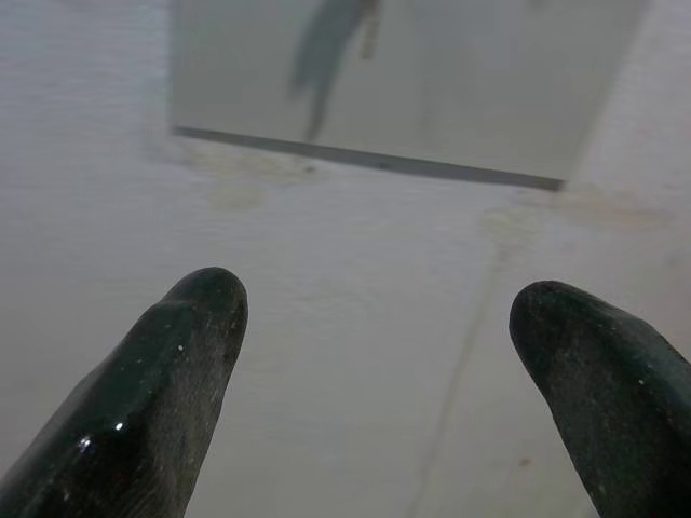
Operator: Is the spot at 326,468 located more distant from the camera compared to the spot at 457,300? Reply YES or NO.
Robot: YES
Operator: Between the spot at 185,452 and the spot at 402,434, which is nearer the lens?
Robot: The closer one is the spot at 185,452.
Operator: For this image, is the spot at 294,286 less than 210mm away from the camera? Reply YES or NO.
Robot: NO
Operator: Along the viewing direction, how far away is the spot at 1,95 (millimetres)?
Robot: 247mm, roughly.
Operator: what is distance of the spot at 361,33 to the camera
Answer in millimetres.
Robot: Close to 262mm.
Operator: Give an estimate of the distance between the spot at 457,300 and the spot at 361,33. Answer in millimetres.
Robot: That's roughly 227mm.
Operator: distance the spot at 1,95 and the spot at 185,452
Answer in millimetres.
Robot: Looks like 273mm.
